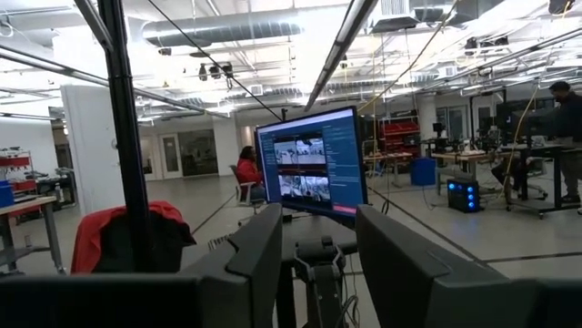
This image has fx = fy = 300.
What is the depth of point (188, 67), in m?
5.133
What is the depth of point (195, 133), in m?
5.871
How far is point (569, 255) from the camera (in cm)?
301.0
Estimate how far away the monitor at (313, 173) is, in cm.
128.4
